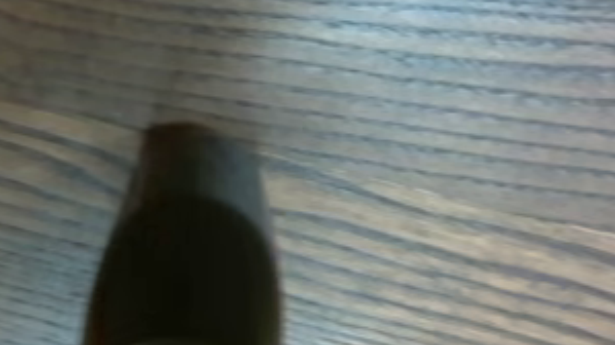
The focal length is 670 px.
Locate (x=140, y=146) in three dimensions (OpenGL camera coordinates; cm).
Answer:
(-4.1, 0.6, -16.0)

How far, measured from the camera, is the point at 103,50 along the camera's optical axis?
0.152 meters

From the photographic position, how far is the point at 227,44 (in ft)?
0.510

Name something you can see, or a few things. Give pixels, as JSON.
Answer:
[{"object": "small dark brown bottle", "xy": [182, 261]}]

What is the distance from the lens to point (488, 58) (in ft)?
0.538

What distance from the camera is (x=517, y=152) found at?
17.2 centimetres

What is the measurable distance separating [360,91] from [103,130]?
2.43 inches

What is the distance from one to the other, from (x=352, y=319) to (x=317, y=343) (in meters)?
0.012

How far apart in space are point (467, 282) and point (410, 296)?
1.5 centimetres

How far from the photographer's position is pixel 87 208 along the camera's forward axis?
0.164m

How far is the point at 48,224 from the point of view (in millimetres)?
164

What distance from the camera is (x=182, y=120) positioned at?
160mm

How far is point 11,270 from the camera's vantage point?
6.56 inches

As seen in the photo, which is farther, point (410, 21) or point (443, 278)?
point (443, 278)

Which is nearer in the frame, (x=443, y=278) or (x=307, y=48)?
(x=307, y=48)

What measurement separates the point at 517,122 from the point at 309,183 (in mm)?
50

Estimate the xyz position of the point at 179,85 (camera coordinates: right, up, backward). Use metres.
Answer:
(-0.030, 0.021, -0.157)
